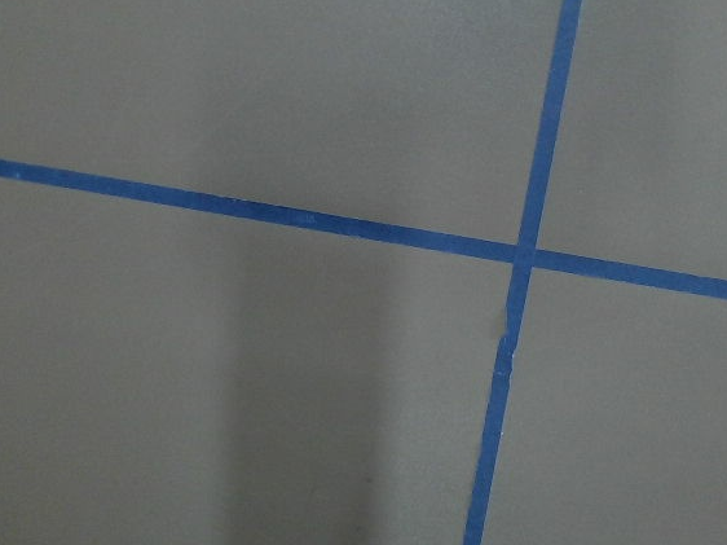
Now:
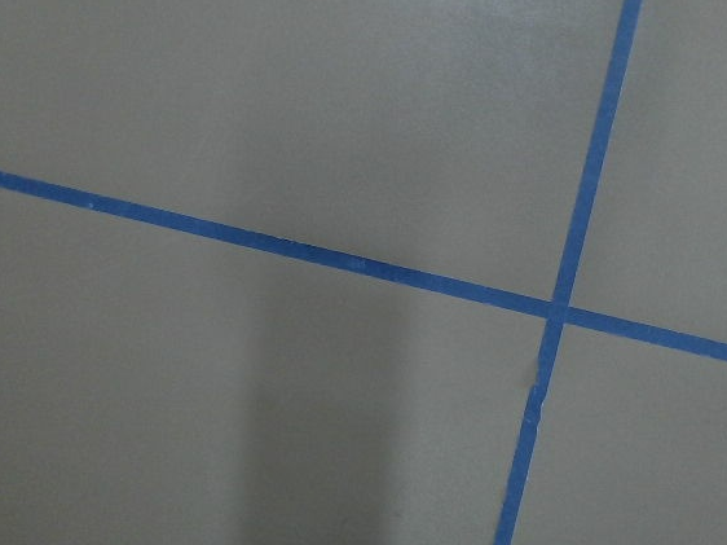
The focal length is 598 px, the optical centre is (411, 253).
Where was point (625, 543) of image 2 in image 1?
[609, 493]
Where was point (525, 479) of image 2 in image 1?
[501, 434]
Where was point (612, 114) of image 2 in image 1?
[572, 35]
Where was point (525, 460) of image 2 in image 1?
[500, 414]
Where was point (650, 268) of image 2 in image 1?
[621, 202]
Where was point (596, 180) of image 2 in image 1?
[559, 109]
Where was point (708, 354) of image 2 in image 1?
[688, 289]
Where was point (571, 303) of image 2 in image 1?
[538, 245]
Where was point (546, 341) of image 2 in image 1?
[514, 287]
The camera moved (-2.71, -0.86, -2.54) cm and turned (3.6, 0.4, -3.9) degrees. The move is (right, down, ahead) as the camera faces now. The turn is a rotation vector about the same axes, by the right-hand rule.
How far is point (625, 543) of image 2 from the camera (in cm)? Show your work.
In image 1: (609, 493)
Lens distortion: small
Without the rotation = (609, 493) rotated by (-3.6, -0.4, 3.9) degrees = (591, 550)
Disparity in x = 591 − 625 = -34 px
Pixels from centre = 591 − 411 = 180 px
Depth = (focal length × move right − pixels from centre × move ahead) / disparity = (598 × (-2.71) − 180 × (-2.54)) / (-34) = (-1620.58 − (-457.2)) / (-34) = -1163.38 / (-34) = 34.2 cm
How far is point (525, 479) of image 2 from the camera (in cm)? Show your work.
In image 1: (501, 434)
Lens distortion: small
Without the rotation = (501, 434) rotated by (-3.6, -0.4, 3.9) degrees = (485, 481)
Disparity in x = 485 − 525 = -40 px
Pixels from centre = 485 − 411 = 74 px
Depth = (focal length × move right − pixels from centre × move ahead) / disparity = (598 × (-2.71) − 74 × (-2.54)) / (-40) = (-1620.58 − (-187.96)) / (-40) = -1432.62 / (-40) = 35.8 cm
